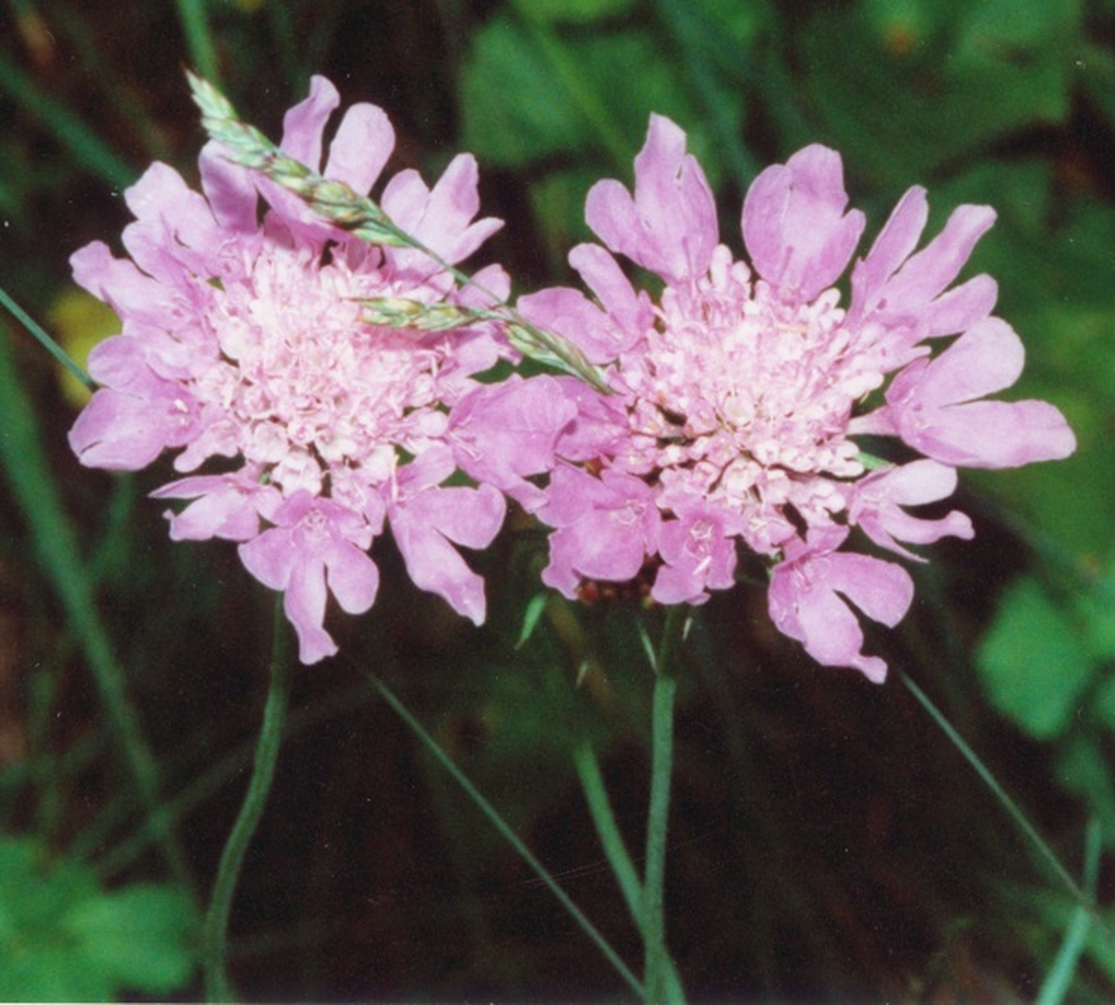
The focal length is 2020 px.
From where the picture was taken, the green stem located at (246,816) is about 12.5 centimetres away.
For the scabious flower located at (311,374), the width is 3.3 centimetres.
